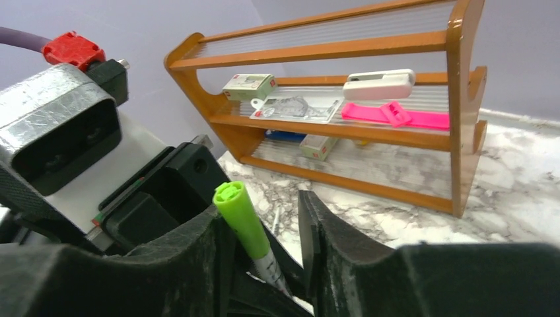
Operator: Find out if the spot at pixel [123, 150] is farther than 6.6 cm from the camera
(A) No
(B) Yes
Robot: (B) Yes
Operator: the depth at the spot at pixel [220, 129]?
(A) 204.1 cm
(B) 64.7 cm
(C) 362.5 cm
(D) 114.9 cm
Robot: (B) 64.7 cm
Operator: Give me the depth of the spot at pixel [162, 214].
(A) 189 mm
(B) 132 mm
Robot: (B) 132 mm
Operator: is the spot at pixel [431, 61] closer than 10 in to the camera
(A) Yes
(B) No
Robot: (B) No
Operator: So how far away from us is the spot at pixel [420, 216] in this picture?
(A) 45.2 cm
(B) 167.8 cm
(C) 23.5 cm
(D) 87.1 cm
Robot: (A) 45.2 cm
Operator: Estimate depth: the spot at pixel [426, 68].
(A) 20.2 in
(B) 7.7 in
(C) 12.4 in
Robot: (A) 20.2 in
